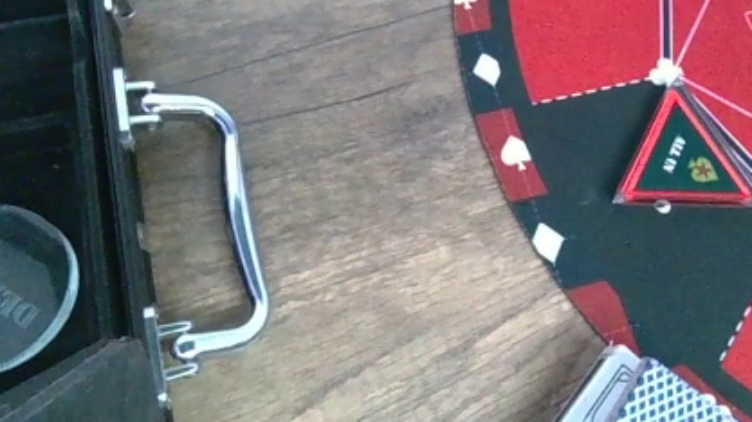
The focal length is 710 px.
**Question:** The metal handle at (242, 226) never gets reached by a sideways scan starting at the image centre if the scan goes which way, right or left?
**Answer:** right

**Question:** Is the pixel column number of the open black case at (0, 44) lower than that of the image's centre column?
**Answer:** yes

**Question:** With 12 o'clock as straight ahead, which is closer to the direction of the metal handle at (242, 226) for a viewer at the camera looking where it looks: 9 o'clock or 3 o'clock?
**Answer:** 9 o'clock

